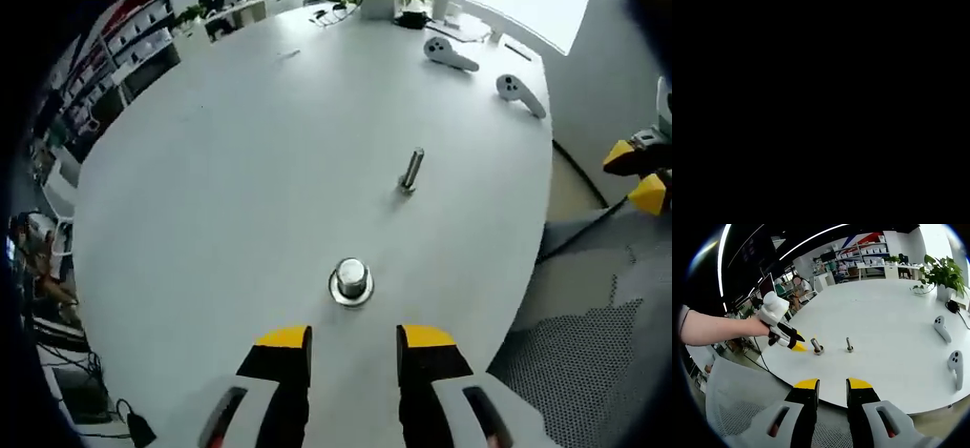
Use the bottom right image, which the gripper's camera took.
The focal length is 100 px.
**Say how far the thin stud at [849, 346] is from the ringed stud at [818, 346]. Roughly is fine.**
approximately 11 centimeters

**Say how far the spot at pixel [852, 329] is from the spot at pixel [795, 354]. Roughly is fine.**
approximately 27 centimeters

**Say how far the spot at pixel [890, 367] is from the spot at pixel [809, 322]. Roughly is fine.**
approximately 49 centimeters

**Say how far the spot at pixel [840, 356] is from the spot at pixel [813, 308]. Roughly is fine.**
approximately 53 centimeters

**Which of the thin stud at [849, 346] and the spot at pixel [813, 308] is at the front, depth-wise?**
the thin stud at [849, 346]

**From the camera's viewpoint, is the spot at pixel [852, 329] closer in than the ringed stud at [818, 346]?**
no

